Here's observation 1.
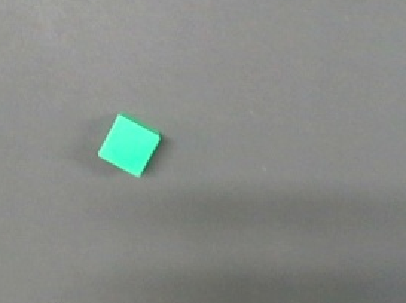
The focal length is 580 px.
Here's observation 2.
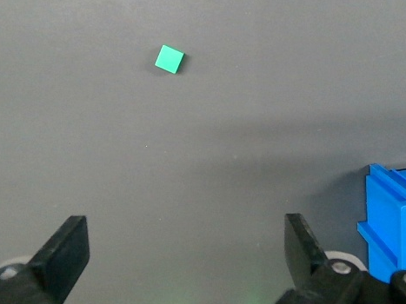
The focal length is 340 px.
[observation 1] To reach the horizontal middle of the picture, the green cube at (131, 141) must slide right.
